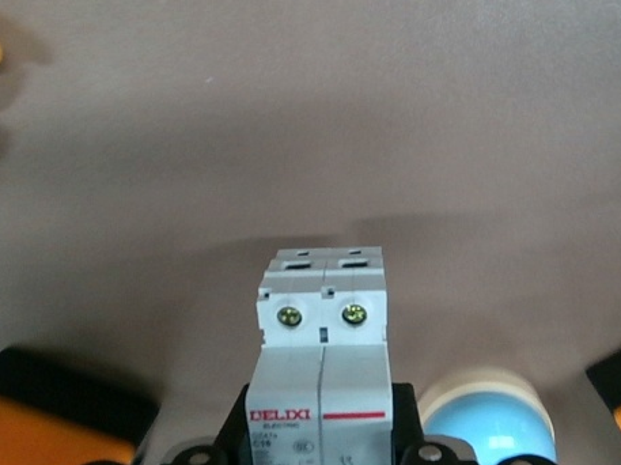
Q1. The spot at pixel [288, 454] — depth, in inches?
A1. Around 5.3in.

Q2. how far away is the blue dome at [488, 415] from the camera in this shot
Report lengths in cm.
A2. Around 21.0cm.

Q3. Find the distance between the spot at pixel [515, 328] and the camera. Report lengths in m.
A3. Around 0.222m.

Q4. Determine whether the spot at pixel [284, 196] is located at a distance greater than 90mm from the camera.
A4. Yep.

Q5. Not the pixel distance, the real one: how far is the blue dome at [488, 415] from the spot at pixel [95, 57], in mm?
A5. Around 209mm.

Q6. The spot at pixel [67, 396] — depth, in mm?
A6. Around 241mm.

